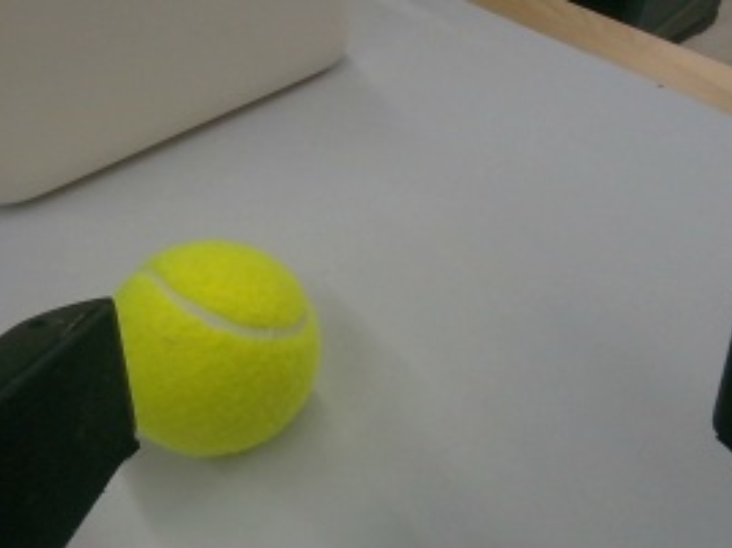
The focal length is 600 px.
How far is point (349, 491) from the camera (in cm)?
19.4
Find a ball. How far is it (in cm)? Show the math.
Pixel: (217, 316)
Opposite edges: (205, 241), (239, 449)
Size in pixels = sqrt((239 - 205)**2 + (449 - 241)**2) = 211 px
True size ~ 6.4 cm
Depth = focal length * true size / size in pixels = 600 * 6.4 / 211 = 18.2 cm
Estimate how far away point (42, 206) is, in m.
0.291
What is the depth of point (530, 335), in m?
0.235
